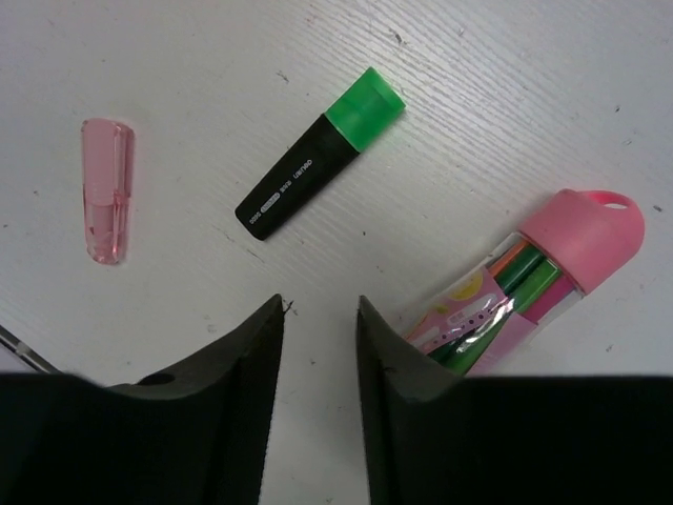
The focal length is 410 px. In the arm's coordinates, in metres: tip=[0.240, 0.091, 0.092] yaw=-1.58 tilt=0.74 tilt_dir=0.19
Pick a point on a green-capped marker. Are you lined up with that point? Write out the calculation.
Green-capped marker: pixel (370, 105)
Spot straight below the gripper: (353, 264)
Gap right in the picture ≈ 0.009 m
Gap up in the picture ≈ 0.081 m
Picture right, in the arm's axes = (cos(yaw), sin(yaw)) = (cos(-1.58), sin(-1.58)) = (-0.009, -1.000)
Picture up, in the arm's axes = (-sin(yaw), cos(yaw)) = (1.000, -0.009)
Move = gap right × picture right + gap up × picture up = 0.009 × (-0.009, -1.000) + 0.081 × (1.000, -0.009) = (0.081, -0.010) m
Goal = tip + move = (0.240, 0.091) + (0.081, -0.010) = (0.321, 0.081) m
Distance to move = √(0.081² + (-0.010)²) = 0.082 m
Lined up (within 0.02 m)? 0.082 ≥ 0.02, so no
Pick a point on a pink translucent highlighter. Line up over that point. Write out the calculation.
Pink translucent highlighter: pixel (106, 139)
Spot straight below the gripper: (353, 264)
Gap right in the picture ≈ -0.141 m
Gap up in the picture ≈ 0.070 m
Picture right, in the arm's axes = (cos(yaw), sin(yaw)) = (cos(-1.58), sin(-1.58)) = (-0.009, -1.000)
Picture up, in the arm's axes = (-sin(yaw), cos(yaw)) = (1.000, -0.009)
Move = gap right × picture right + gap up × picture up = -0.141 × (-0.009, -1.000) + 0.070 × (1.000, -0.009) = (0.071, 0.140) m
Goal = tip + move = (0.240, 0.091) + (0.071, 0.140) = (0.311, 0.231) m
Distance to move = √(0.071² + 0.140²) = 0.157 m
Lined up to begin with (within 0.02 m)? 0.157 ≥ 0.02, so no
